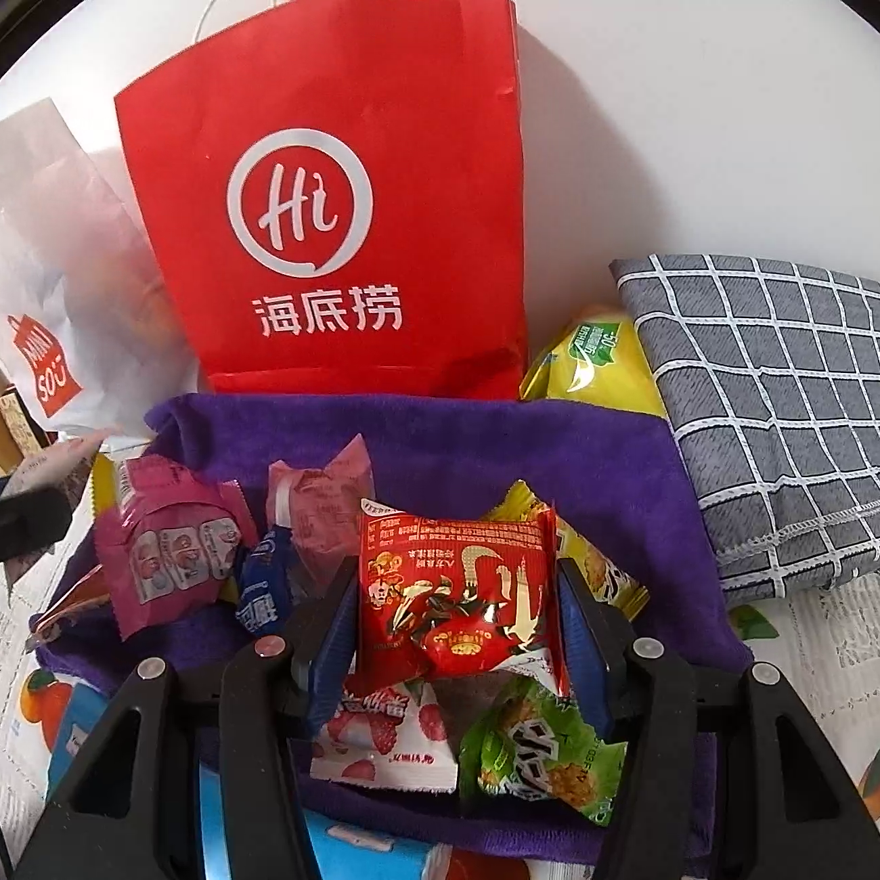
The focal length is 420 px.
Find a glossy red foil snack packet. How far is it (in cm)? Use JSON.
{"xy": [458, 603], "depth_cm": 9.4}
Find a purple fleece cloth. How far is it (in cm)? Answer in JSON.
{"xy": [451, 447], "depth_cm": 23.8}
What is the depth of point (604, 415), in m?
0.217
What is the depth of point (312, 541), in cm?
15.3
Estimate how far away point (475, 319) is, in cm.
21.1
